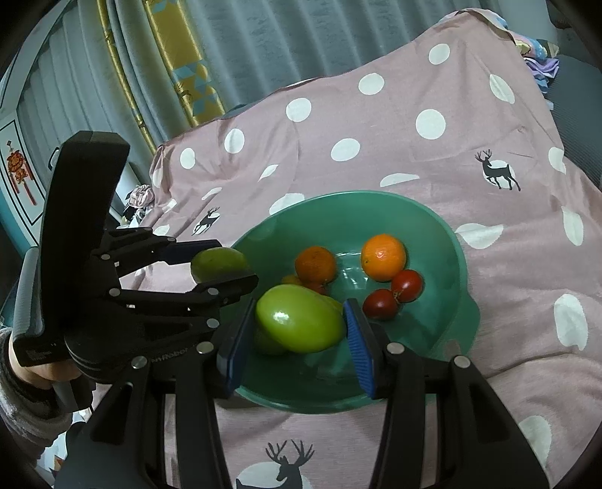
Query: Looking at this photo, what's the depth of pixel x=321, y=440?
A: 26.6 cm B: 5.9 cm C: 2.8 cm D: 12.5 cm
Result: D
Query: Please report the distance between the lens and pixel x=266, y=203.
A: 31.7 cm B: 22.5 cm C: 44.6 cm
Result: C
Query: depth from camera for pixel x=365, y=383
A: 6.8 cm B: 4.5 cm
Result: A
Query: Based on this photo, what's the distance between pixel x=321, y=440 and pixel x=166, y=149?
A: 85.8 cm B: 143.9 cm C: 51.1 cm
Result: A
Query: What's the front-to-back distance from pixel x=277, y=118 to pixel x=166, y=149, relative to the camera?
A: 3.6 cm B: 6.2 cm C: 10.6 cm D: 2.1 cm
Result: C
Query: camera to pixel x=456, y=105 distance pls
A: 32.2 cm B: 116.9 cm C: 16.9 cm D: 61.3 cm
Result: A
